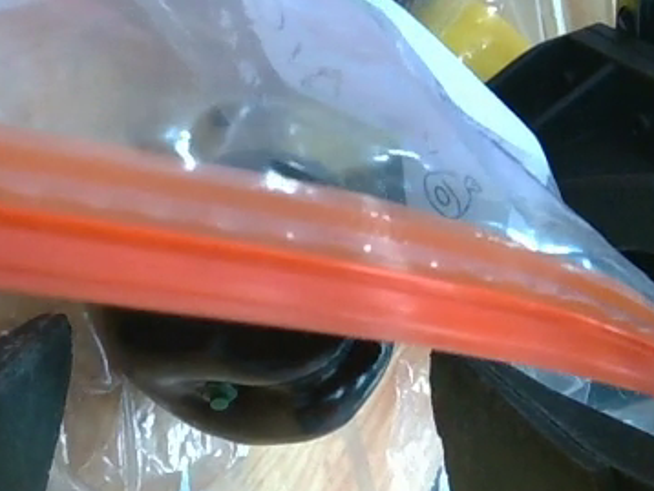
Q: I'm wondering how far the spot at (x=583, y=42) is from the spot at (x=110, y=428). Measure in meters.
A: Approx. 0.148m.
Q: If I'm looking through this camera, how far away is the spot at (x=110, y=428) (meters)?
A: Approx. 0.160m.
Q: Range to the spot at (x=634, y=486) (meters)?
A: Approx. 0.074m.
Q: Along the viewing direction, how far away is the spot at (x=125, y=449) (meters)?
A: Approx. 0.164m.
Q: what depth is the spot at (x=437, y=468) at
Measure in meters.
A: Approx. 0.337m.
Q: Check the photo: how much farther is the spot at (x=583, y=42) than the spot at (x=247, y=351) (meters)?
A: Approx. 0.064m.
